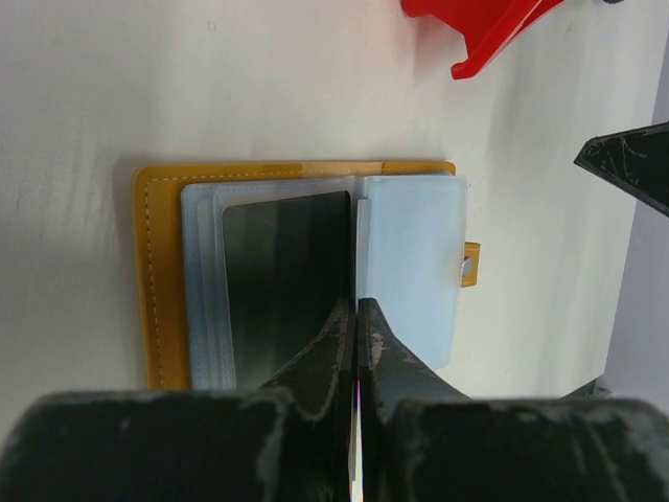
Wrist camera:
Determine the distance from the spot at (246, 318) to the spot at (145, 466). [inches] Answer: The vector from the spot at (246, 318) to the spot at (145, 466) has a length of 4.4 inches.
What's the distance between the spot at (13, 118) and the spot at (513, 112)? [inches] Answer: From the spot at (13, 118) to the spot at (513, 112) it is 10.2 inches.
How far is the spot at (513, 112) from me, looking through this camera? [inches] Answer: The spot at (513, 112) is at a depth of 10.9 inches.
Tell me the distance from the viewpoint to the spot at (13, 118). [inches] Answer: The camera is separated from the spot at (13, 118) by 3.9 inches.
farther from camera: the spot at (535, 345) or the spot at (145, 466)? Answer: Between the spot at (535, 345) and the spot at (145, 466), the one lying at greater depth is the spot at (535, 345).
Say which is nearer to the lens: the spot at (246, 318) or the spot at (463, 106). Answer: For the spot at (246, 318) versus the spot at (463, 106), closer to the camera is the spot at (246, 318).
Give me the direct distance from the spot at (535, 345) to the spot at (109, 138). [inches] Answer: From the spot at (535, 345) to the spot at (109, 138) it is 14.0 inches.
